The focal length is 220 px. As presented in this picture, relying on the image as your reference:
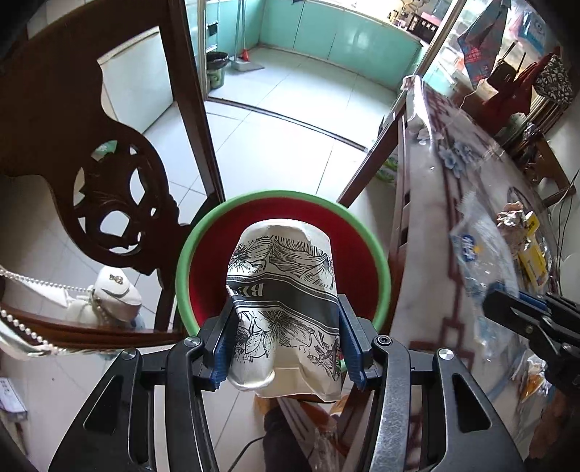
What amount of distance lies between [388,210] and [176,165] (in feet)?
3.939

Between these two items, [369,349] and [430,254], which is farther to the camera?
[430,254]

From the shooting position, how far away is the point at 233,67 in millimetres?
1549

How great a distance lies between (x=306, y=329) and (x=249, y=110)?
1539 millimetres

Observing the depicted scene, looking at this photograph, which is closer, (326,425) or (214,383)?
(214,383)

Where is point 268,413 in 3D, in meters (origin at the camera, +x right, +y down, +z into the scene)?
(-0.062, 0.627, 0.620)

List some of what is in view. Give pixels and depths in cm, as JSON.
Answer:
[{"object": "crumpled paper cup", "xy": [283, 290], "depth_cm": 9.3}, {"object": "red bin", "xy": [290, 206], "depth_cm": 30.2}]

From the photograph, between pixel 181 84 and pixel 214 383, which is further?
pixel 181 84

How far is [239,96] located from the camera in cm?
136.5

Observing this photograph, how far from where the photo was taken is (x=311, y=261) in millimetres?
96

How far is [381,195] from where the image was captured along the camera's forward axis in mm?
1190

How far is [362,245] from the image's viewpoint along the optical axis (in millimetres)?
272

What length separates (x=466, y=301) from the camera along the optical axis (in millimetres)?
179

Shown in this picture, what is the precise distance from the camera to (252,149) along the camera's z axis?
1.172 m

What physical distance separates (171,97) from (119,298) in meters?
1.549

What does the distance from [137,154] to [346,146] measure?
132.4cm

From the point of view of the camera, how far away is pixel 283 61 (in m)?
1.737

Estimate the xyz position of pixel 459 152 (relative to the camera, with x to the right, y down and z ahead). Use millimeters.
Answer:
(324, -161, 298)
